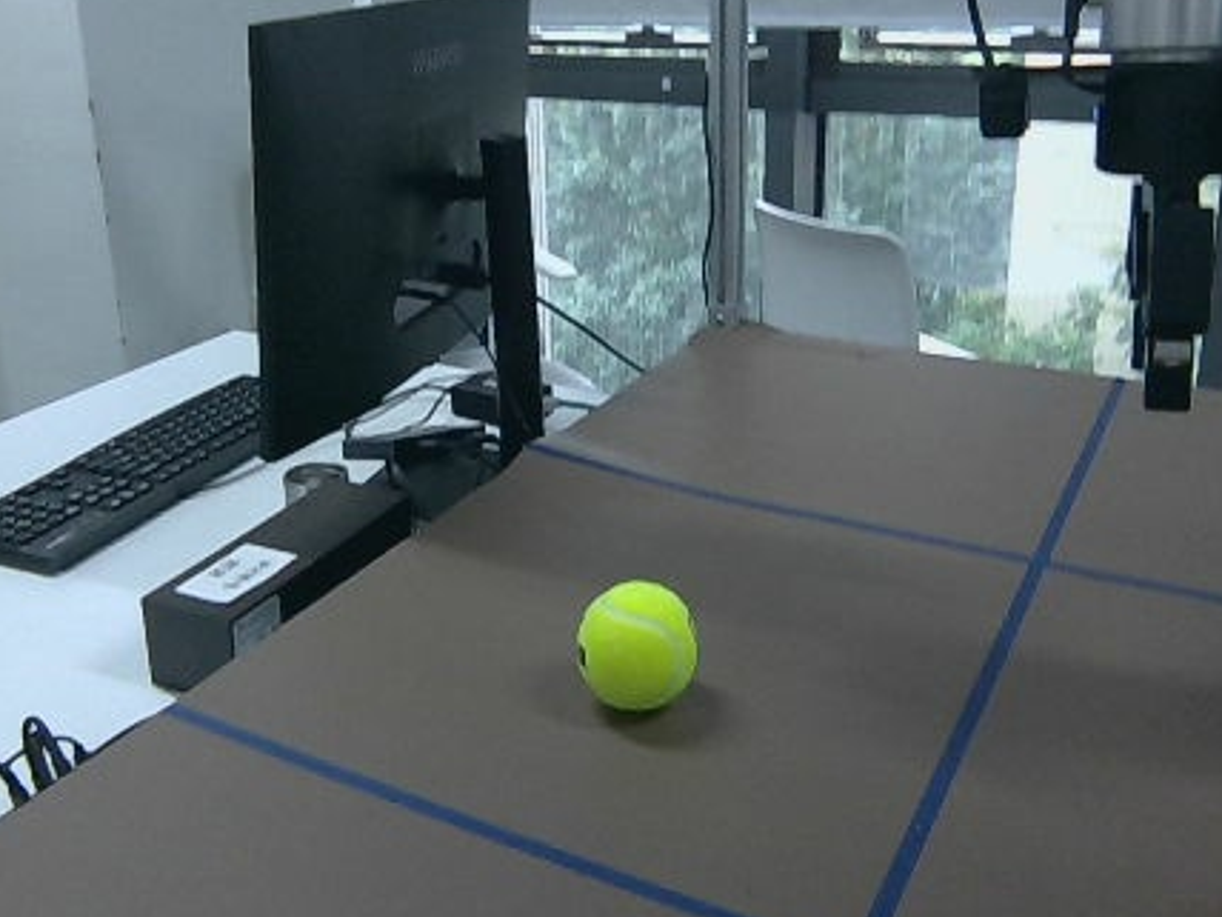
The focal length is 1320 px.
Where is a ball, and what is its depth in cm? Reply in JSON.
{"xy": [635, 638], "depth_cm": 69.9}
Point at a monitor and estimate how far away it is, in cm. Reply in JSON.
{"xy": [386, 104], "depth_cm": 104.2}
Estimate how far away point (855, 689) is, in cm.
73.8
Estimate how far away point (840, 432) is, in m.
1.086
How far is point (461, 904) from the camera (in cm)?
58.3
